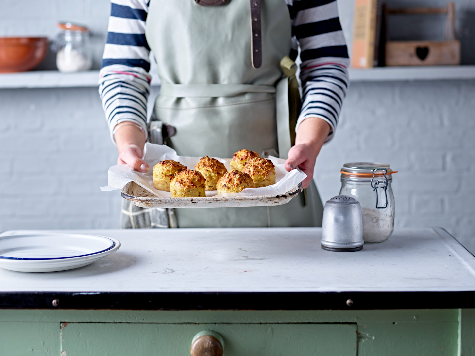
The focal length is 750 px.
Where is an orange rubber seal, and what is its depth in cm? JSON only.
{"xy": [367, 173], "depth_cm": 137.6}
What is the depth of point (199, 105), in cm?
165.4
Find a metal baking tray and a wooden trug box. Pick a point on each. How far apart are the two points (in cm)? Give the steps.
Metal baking tray: pixel (203, 202), depth ≈ 124.1 cm
Wooden trug box: pixel (425, 47), depth ≈ 250.4 cm
Gap in the image plane ≈ 83.5 cm
Depth gap = 250.4 − 124.1 = 126.3 cm
Total distance = √(gap in the image plane² + depth gap²) = √(83.5² + 126.3²) = 151.4 cm
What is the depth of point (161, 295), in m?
1.157
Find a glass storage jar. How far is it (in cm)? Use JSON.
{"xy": [371, 197], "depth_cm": 138.5}
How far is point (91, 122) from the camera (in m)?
2.717
